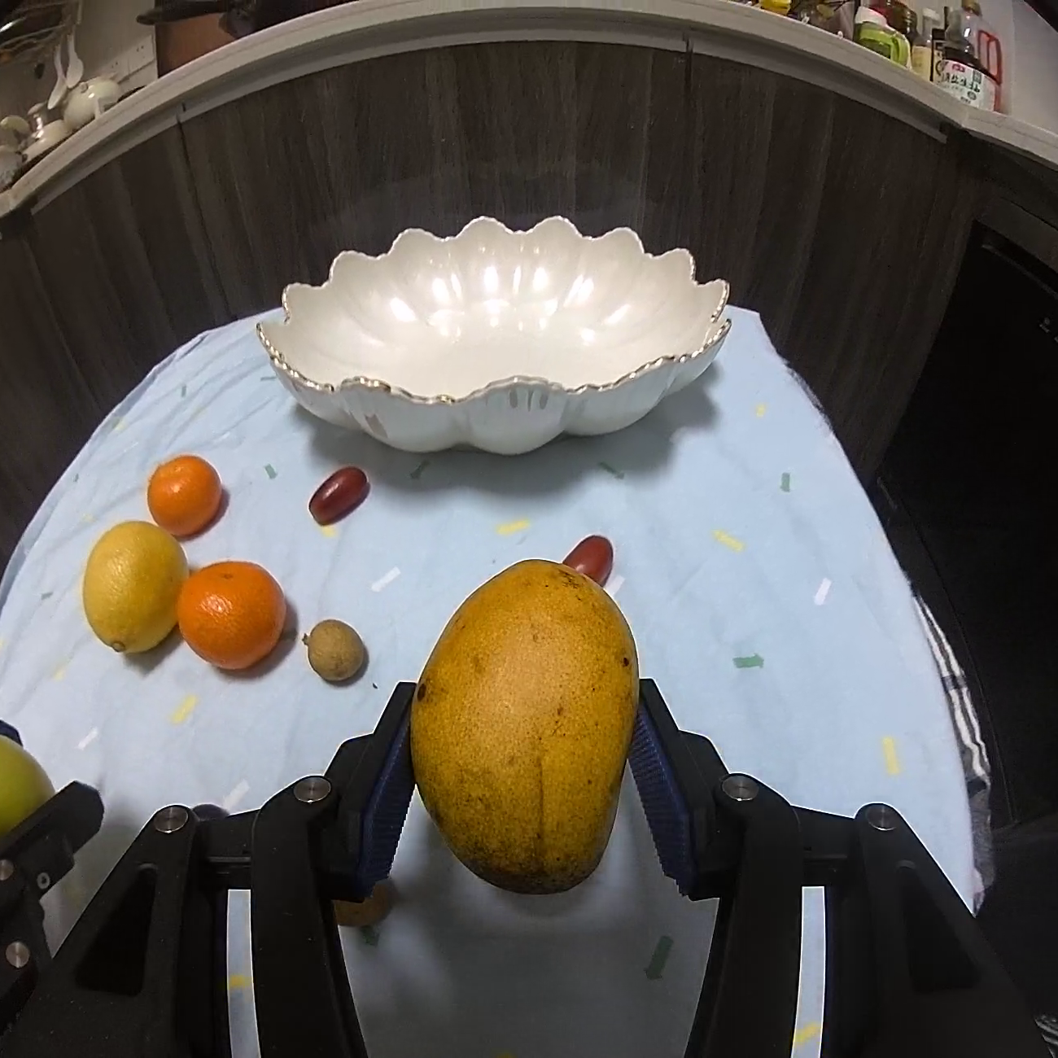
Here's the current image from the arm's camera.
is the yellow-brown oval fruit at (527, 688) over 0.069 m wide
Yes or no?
no
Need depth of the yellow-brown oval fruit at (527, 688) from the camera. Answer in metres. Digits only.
0.093
